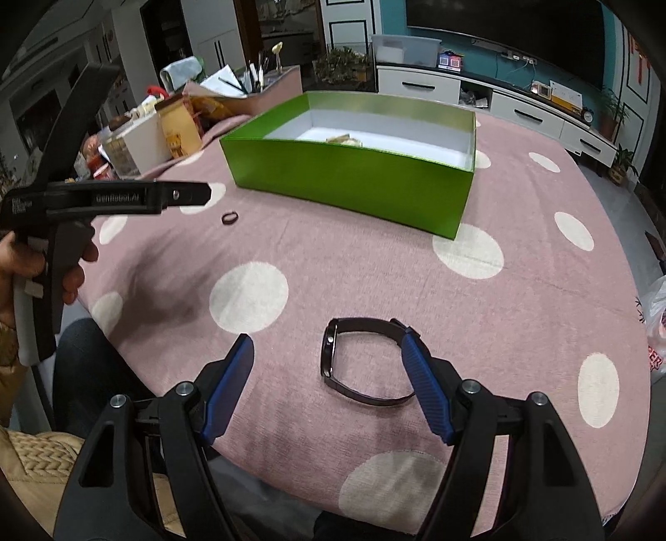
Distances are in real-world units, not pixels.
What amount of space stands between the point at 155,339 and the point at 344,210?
22.2 centimetres

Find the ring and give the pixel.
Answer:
(230, 217)

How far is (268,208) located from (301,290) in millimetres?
119

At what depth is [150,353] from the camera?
0.17m

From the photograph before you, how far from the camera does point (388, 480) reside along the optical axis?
11.0cm

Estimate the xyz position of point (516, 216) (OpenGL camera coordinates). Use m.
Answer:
(0.214, 0.061, -0.231)

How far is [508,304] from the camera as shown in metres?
0.17

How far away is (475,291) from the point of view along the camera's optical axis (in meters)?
0.18

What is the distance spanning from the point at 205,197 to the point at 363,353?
0.528 feet

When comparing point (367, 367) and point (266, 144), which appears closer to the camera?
point (367, 367)

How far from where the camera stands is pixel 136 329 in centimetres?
19.1

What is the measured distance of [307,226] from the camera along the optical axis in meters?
0.25

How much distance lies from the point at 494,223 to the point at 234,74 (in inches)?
26.40

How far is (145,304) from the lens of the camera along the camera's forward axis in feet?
0.69

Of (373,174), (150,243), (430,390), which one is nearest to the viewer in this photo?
(430,390)

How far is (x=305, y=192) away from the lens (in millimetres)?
264

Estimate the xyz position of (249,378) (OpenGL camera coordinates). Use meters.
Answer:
(-0.055, -0.075, -0.160)

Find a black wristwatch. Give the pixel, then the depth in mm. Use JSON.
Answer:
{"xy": [362, 362], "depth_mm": 161}

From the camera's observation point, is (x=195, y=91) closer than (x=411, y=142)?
No
